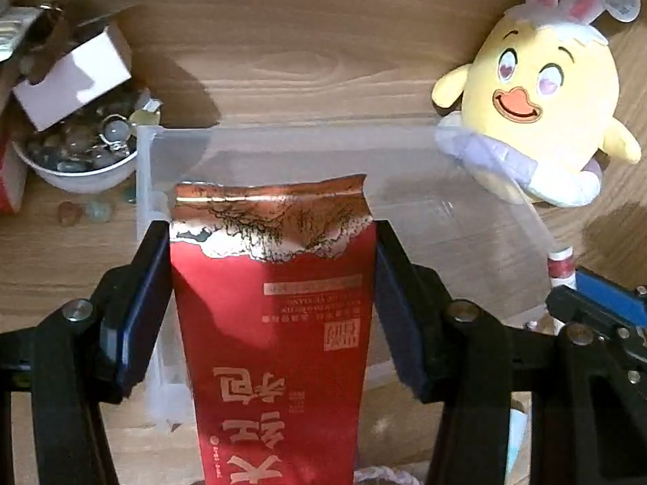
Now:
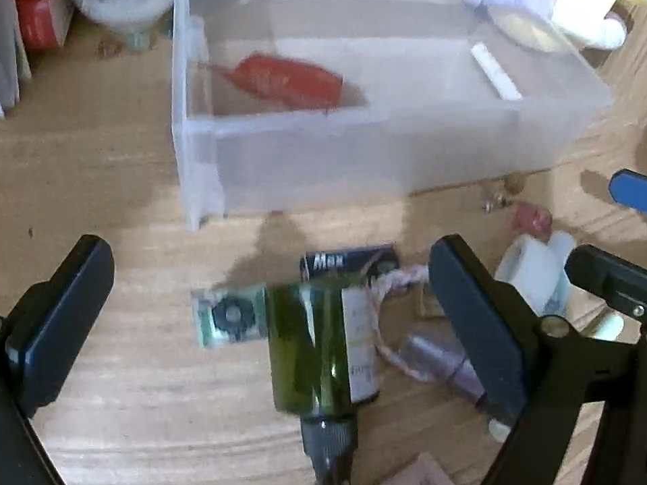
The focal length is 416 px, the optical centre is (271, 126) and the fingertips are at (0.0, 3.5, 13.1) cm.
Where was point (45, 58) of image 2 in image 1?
[2, 219]
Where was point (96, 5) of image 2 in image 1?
[53, 177]
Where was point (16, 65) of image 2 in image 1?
out of view
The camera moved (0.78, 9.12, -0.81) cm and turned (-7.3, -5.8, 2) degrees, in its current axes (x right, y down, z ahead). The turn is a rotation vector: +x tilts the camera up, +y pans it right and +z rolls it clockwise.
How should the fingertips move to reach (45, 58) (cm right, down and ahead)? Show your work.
In image 1: (2, 219)
Lens distortion: too large to triangulate
Depth by eye: about 28.7 cm
Right of the camera: about -17.7 cm
Down from the camera: about -5.3 cm
From the fingertips = (right, down, depth) - fingertips = (-17.7, -5.3, 28.7) - (0.0, 3.5, 13.1) = (-17.7, -8.8, 15.6) cm
If I closed now, would that point be between the fingertips? no
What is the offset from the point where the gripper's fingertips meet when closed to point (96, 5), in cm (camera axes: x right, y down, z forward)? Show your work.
In image 1: (53, 177)
Lens distortion: too large to triangulate
Depth by eye: about 26.7 cm
Right of the camera: about -12.4 cm
Down from the camera: about -8.5 cm
From the fingertips = (right, down, depth) - fingertips = (-12.4, -8.5, 26.7) - (0.0, 3.5, 13.1) = (-12.4, -12.0, 13.6) cm
If I closed now, would that point be between the fingertips? no
